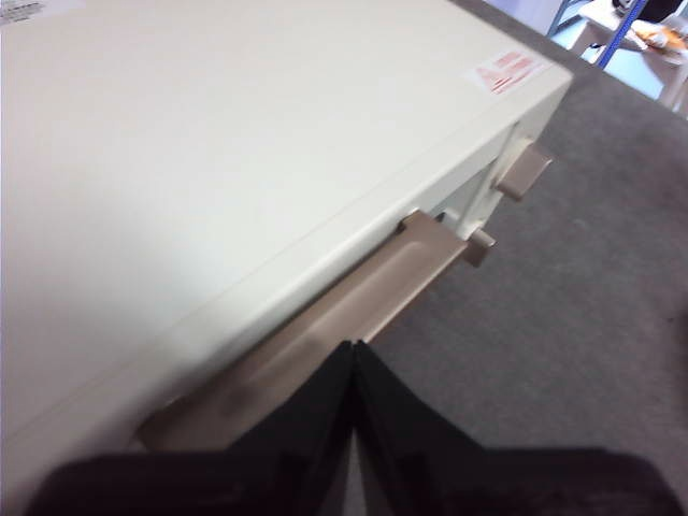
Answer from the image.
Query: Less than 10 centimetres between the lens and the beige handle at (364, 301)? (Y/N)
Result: N
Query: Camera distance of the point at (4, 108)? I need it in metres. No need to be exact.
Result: Roughly 0.18 metres
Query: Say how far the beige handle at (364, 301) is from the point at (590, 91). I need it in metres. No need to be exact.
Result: Roughly 0.65 metres
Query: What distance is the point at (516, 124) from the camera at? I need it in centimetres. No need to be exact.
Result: Roughly 24 centimetres
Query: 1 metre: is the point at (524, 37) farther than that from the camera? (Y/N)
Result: N
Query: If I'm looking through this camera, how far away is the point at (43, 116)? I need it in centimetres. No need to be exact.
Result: Roughly 18 centimetres
